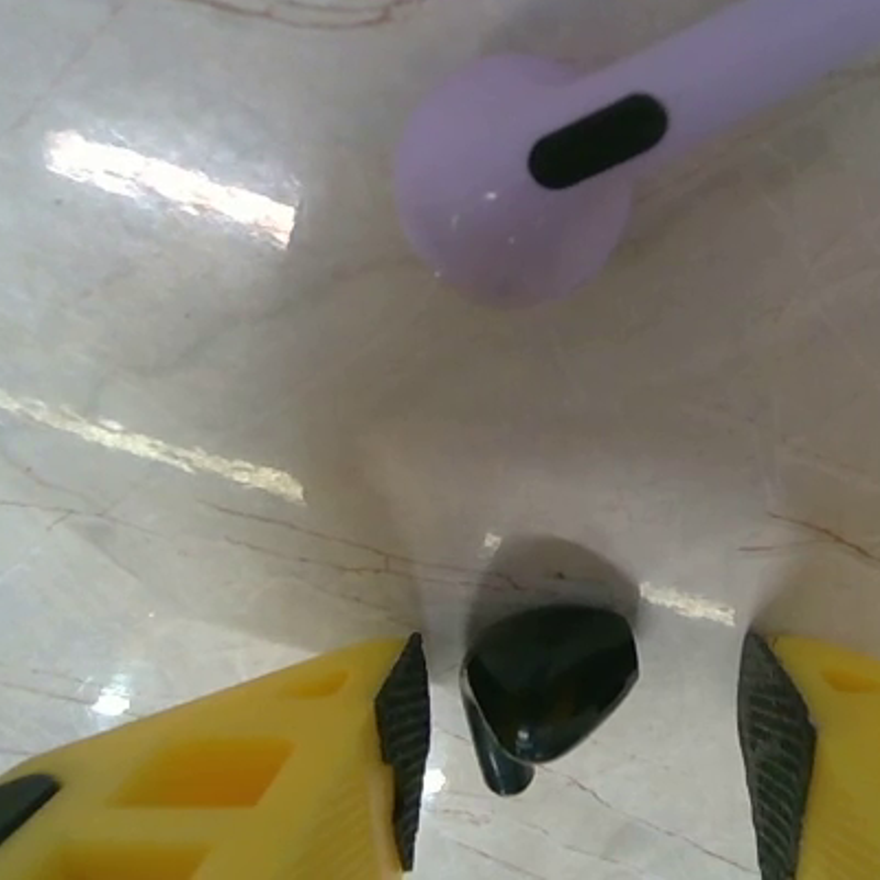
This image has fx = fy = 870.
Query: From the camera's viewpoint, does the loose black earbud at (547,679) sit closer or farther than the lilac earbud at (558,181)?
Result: Farther.
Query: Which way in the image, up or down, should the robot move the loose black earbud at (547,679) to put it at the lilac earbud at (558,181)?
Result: Up.
